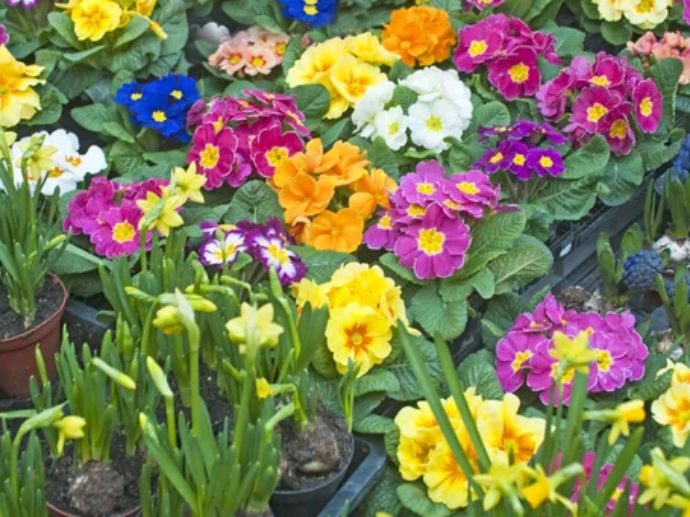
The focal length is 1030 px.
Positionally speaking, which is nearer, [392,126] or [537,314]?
[537,314]

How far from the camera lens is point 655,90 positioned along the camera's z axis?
2609mm

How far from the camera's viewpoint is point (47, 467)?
5.34ft

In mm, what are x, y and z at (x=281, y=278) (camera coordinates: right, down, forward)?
(-121, 38, 1957)

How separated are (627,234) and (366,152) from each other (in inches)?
23.9

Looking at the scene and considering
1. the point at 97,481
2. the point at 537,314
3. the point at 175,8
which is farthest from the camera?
the point at 175,8

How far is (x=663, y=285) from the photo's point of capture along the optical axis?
2084mm

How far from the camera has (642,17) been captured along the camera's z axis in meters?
3.03

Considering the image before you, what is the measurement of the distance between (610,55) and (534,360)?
1.36 m

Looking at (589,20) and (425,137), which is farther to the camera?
(589,20)

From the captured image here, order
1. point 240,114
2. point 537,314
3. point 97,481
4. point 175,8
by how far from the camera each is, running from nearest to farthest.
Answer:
point 97,481
point 537,314
point 240,114
point 175,8

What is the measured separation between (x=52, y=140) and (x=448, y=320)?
41.9 inches

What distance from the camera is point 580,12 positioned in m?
3.21

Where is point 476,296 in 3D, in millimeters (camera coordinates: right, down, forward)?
(281, 81, 2204)

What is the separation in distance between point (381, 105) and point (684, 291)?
0.88m

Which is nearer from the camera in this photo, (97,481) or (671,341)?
(97,481)

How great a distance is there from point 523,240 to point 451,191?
20 centimetres

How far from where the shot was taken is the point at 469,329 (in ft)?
7.12

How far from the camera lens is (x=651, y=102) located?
261cm

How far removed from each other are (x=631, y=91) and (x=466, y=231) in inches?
29.1

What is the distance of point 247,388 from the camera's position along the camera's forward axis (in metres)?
1.36

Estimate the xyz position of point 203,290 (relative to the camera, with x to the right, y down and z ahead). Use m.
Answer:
(-0.22, 0.05, 1.57)

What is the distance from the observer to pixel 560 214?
2407mm
